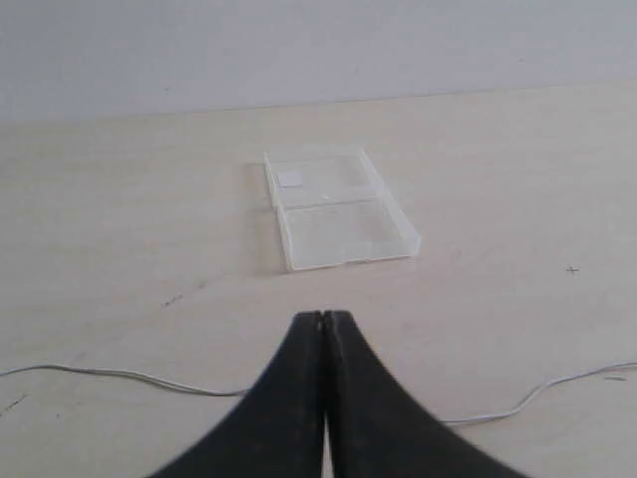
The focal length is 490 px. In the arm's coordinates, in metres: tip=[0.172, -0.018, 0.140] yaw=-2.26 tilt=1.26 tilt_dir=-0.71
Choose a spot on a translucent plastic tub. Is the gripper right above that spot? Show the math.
Translucent plastic tub: pixel (339, 216)
Where the gripper would land: below the picture
Offset right in the picture: about 0.030 m
Offset up in the picture: about 0.285 m
Picture right, in the arm's axes = (cos(yaw), sin(yaw)) = (cos(-2.26), sin(-2.26)) = (-0.636, -0.772)
Picture up, in the arm's axes = (-sin(yaw), cos(yaw)) = (0.772, -0.636)
Move = offset right * picture right + offset up * picture up = 0.030 * (-0.636, -0.772) + 0.285 * (0.772, -0.636) = (0.201, -0.204) m
New position = tip + move = (0.172, -0.018) + (0.201, -0.204) = (0.373, -0.222) m
Distance to move = sqrt(0.201^2 + (-0.204)^2) = 0.286 m
Lined up (within 0.02 m)? 0.286 >= 0.02, so no
